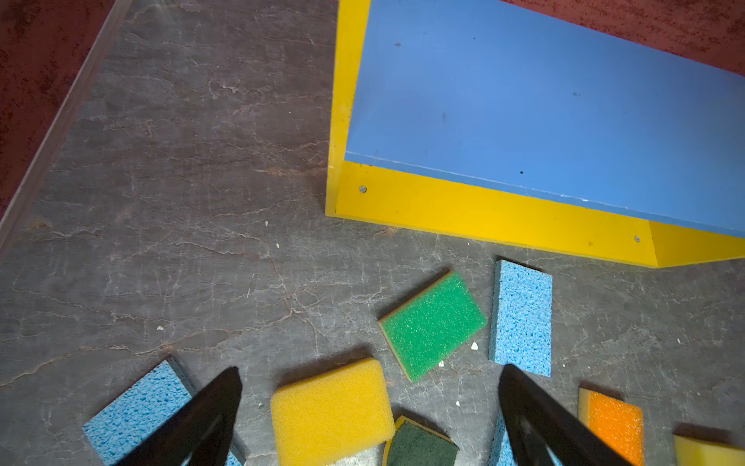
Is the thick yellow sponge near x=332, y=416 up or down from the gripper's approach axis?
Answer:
To aim directly at the thick yellow sponge near x=332, y=416, the end effector must shift, in its own frame, down.
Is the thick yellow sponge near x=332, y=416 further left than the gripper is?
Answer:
Yes.
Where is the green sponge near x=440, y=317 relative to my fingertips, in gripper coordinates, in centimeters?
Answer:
Measured from the fingertips in the end effector's frame, the green sponge near x=440, y=317 lies 8.6 cm to the right, 13.3 cm down and 16.8 cm forward.
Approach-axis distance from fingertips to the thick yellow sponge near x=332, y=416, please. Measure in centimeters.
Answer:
Around 9.1 cm to go.
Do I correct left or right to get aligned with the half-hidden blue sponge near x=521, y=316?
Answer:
Hmm, right.
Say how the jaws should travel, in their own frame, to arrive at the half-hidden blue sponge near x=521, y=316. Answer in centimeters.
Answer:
It's 19.4 cm to the right, 14.9 cm down and 18.6 cm forward in the gripper's frame.
